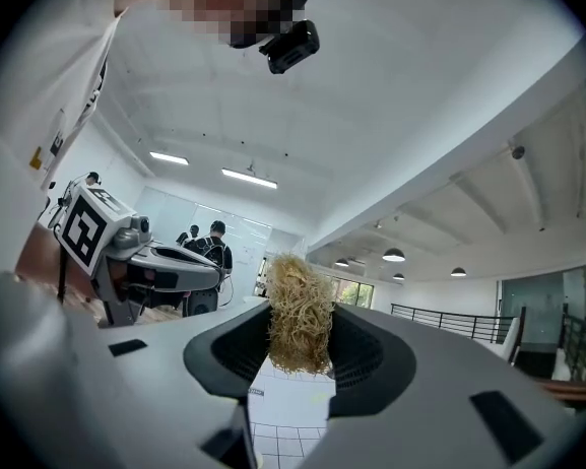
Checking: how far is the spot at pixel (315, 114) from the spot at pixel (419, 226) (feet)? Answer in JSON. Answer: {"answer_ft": 14.6}
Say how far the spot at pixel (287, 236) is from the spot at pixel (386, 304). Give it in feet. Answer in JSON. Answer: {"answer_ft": 22.3}
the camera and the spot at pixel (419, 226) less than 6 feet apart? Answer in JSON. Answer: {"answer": false}
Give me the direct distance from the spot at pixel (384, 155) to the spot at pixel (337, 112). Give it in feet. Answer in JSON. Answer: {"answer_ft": 4.1}
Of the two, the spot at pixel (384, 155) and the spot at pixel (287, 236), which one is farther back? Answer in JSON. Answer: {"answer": "spot at pixel (287, 236)"}
